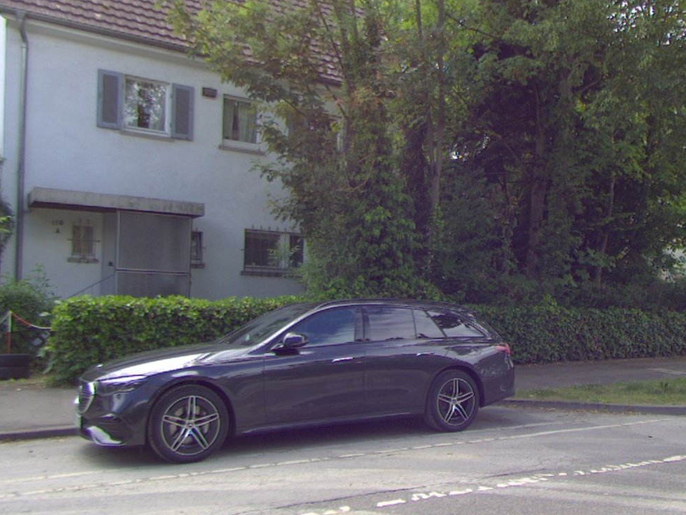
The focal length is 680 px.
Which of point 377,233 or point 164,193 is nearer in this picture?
point 377,233

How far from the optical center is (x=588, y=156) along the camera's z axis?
13596mm

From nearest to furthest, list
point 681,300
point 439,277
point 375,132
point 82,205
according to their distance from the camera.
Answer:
1. point 375,132
2. point 439,277
3. point 82,205
4. point 681,300

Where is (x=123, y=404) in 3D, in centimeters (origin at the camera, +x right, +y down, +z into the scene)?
(-190, 124, 629)

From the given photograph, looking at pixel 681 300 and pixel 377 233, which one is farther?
pixel 681 300

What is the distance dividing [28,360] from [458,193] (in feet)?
27.4

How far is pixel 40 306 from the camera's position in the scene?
12.6 metres

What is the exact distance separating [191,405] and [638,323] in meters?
11.8

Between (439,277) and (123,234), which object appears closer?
(439,277)

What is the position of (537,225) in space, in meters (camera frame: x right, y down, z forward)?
(4.29, -0.68, 14.68)

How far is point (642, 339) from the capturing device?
15150 mm

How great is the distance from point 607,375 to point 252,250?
10.6 metres

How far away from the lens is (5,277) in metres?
14.7

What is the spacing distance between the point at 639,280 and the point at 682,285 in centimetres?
117

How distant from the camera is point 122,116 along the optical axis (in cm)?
1617

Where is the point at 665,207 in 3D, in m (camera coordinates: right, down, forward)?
(7.40, -1.12, 14.91)

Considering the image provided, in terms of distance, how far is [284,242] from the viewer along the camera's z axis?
17619mm

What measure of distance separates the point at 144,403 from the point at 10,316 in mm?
7053

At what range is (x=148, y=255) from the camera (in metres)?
15.1

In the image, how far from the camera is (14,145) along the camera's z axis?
1480 centimetres

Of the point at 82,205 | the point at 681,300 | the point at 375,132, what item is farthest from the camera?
the point at 681,300

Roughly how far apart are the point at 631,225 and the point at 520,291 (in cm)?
498

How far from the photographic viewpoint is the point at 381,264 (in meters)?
12.6
